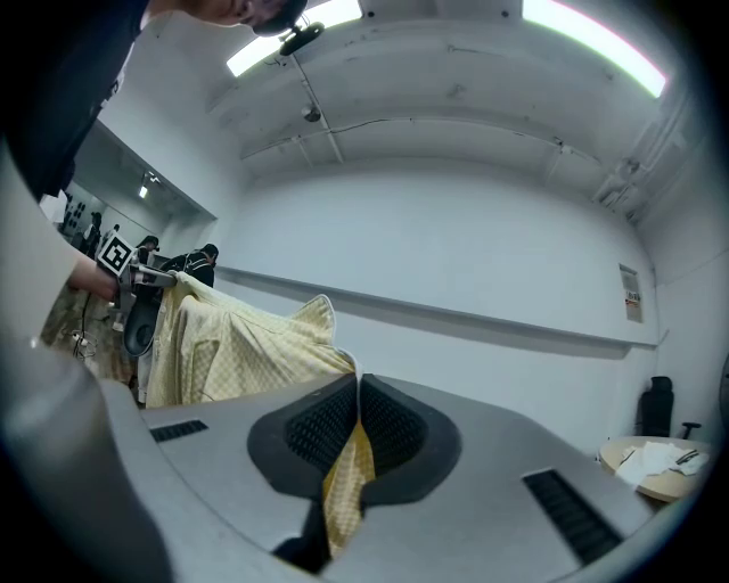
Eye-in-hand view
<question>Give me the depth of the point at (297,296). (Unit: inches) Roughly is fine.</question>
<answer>approximately 58 in</answer>
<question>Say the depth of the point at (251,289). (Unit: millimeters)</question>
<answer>approximately 1658 mm</answer>
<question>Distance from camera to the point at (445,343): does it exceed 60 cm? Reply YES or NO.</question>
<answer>YES</answer>
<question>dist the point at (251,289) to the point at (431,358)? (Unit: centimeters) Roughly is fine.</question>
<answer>approximately 182 cm</answer>
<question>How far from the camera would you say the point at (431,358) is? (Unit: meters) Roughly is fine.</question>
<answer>approximately 1.09 m</answer>
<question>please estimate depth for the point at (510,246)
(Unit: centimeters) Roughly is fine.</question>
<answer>approximately 108 cm</answer>
